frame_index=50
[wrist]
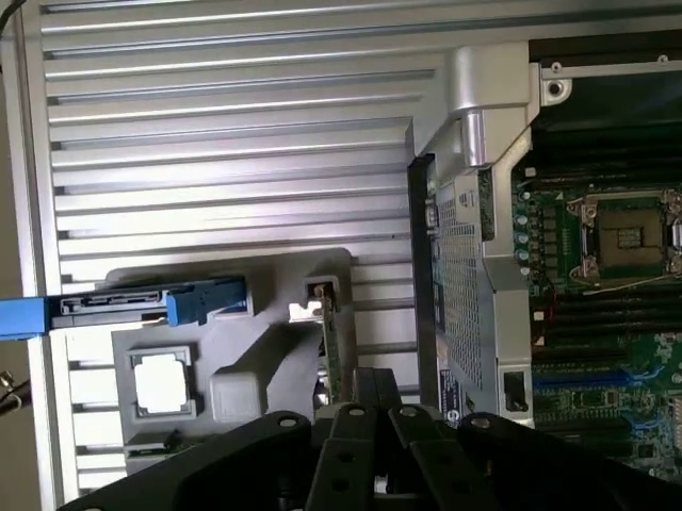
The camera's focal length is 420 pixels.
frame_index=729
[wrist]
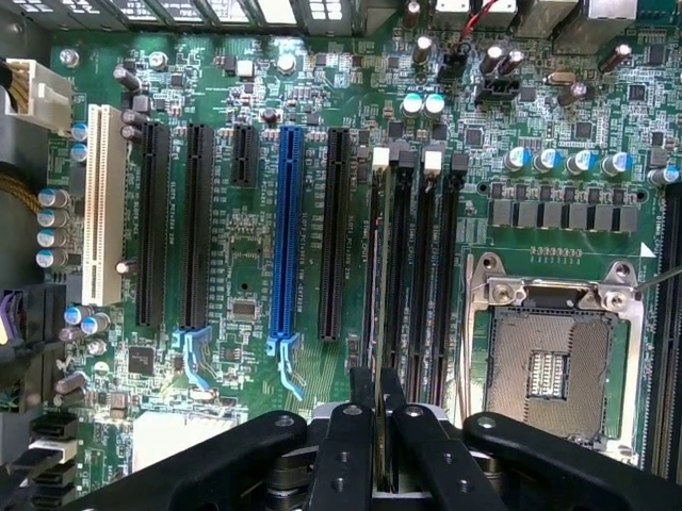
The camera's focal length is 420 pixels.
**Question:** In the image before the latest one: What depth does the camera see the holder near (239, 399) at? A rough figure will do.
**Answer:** 23 centimeters.

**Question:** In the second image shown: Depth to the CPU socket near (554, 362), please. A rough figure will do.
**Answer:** 18 centimeters.

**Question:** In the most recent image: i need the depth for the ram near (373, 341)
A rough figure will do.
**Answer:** 18 centimeters.

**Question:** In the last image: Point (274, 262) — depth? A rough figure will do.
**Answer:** 18 centimeters.

